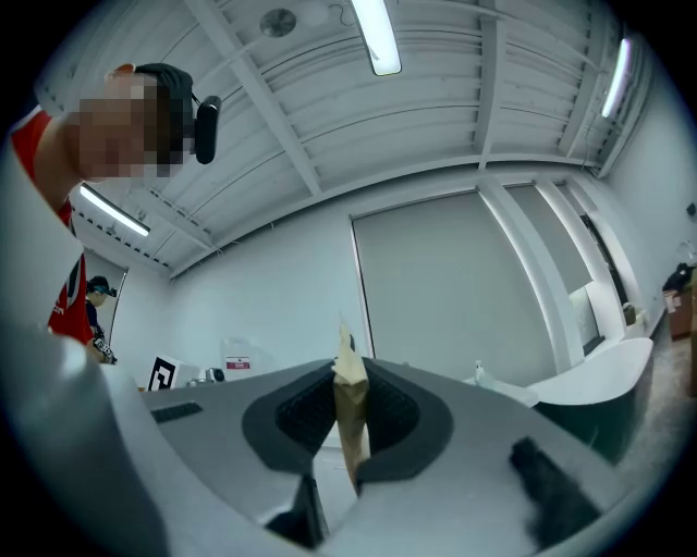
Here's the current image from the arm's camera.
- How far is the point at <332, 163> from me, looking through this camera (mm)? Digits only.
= 1512
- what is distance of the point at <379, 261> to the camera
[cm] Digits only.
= 153.6
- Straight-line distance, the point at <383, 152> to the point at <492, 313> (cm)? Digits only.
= 183.5
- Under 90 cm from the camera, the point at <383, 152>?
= nope
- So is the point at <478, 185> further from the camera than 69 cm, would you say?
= yep
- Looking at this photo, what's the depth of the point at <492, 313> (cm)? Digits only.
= 108.1
